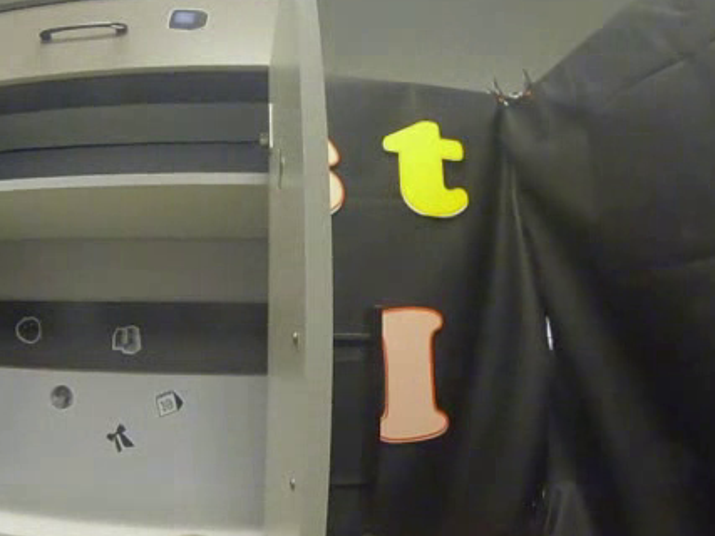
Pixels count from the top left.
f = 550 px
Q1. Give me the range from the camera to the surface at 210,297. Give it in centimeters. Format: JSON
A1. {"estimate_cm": 79.5}

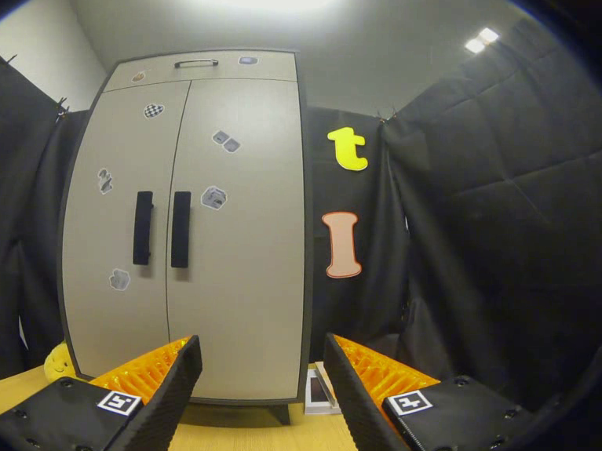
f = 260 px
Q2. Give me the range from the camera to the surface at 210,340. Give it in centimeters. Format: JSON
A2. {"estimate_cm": 39.4}

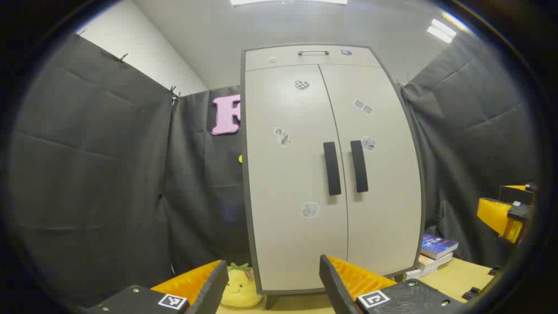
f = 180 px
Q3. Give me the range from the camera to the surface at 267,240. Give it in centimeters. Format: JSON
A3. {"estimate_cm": 47.7}

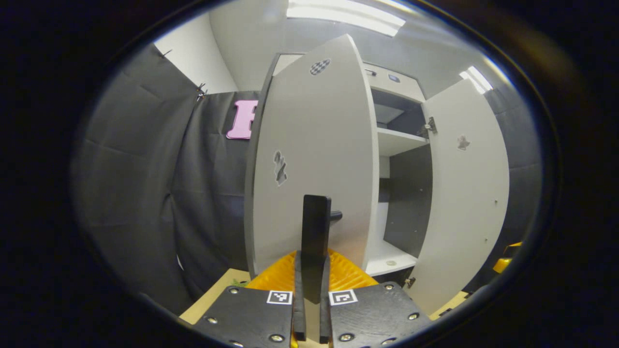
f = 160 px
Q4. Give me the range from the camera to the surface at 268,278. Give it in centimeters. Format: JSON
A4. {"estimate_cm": 8.3}

